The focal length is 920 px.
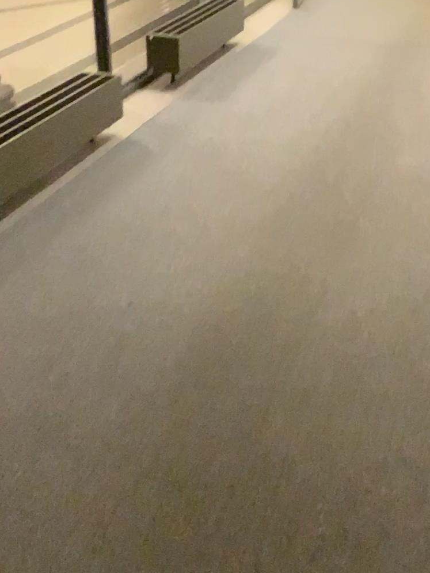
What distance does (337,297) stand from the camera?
296cm

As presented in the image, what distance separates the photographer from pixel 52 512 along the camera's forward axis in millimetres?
2113

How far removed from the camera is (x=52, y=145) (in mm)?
3842

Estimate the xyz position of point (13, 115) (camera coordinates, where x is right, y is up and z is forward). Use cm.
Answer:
(-83, 71, 381)

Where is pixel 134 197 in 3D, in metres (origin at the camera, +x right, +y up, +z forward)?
(-0.33, 0.36, 3.72)

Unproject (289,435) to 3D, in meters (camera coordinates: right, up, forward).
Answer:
(0.19, -0.37, 2.34)

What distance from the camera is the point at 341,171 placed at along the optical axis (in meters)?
3.93

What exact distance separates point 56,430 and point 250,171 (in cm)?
187

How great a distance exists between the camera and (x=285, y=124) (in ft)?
14.8

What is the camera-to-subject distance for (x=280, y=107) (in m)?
4.75

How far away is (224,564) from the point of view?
1.96 m

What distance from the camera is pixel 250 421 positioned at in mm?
2390

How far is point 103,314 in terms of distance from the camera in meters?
2.90
